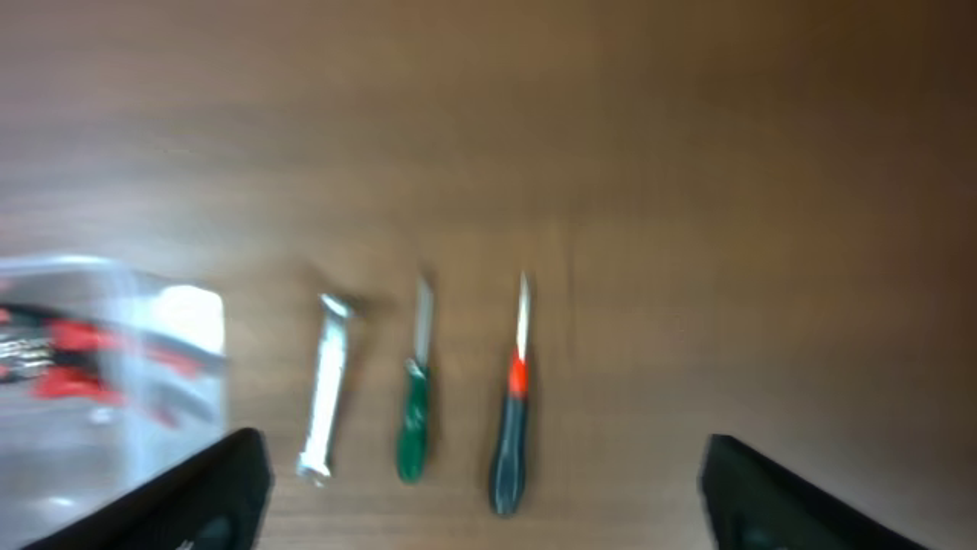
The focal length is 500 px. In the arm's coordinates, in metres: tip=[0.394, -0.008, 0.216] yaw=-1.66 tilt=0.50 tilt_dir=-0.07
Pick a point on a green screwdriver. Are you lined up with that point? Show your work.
Green screwdriver: at (412, 445)
Going straight down, the gripper lands at: (490, 352)
Offset right in the picture: about -0.047 m
Offset up in the picture: about -0.054 m
Picture right, in the arm's axes = (cos(yaw), sin(yaw)) = (cos(-1.66), sin(-1.66)) = (-0.089, -0.996)
Picture up, in the arm's axes = (-sin(yaw), cos(yaw)) = (0.996, -0.089)
Move = offset right * picture right + offset up * picture up = -0.047 * (-0.089, -0.996) + (-0.054) * (0.996, -0.089) = (-0.050, 0.052) m
Target = tip + move = (0.394, -0.008) + (-0.050, 0.052) = (0.344, 0.044) m
Distance to move = sqrt((-0.050)^2 + 0.052^2) = 0.072 m
Lined up (within 0.02 m)? 0.072 >= 0.02, so no
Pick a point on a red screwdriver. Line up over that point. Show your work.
Red screwdriver: at (507, 483)
Going straight down, the gripper lands at: (490, 352)
Offset right in the picture: about 0.011 m
Offset up in the picture: about -0.076 m
Picture right, in the arm's axes = (cos(yaw), sin(yaw)) = (cos(-1.66), sin(-1.66)) = (-0.089, -0.996)
Picture up, in the arm's axes = (-sin(yaw), cos(yaw)) = (0.996, -0.089)
Move = offset right * picture right + offset up * picture up = 0.011 * (-0.089, -0.996) + (-0.076) * (0.996, -0.089) = (-0.077, -0.004) m
Target = tip + move = (0.394, -0.008) + (-0.077, -0.004) = (0.317, -0.012) m
Distance to move = sqrt((-0.077)^2 + (-0.004)^2) = 0.077 m
Already lined up (within 0.02 m)? 0.077 >= 0.02, so no
